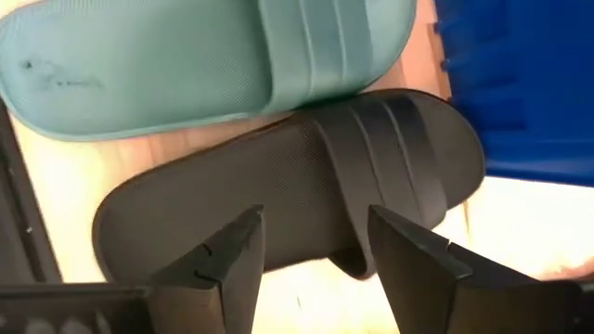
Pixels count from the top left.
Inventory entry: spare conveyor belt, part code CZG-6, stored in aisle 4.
Input: From the camera, how far is the green slide at (204, 56)?
Output: 19.1cm
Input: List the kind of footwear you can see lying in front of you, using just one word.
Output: Slides
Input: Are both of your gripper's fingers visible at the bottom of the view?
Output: Yes, both of my gripper's fingers are visible there.
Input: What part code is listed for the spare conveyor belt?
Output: The part code for the spare conveyor belt is CZG-6.
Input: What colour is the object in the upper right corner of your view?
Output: Bright blue
Input: Tell me the distance between the camera and the spot at pixel (42, 266).
Output: 19.1cm
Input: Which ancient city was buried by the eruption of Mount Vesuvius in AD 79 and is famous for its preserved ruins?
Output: Pompeii was buried by the eruption of Mount Vesuvius in AD 79.
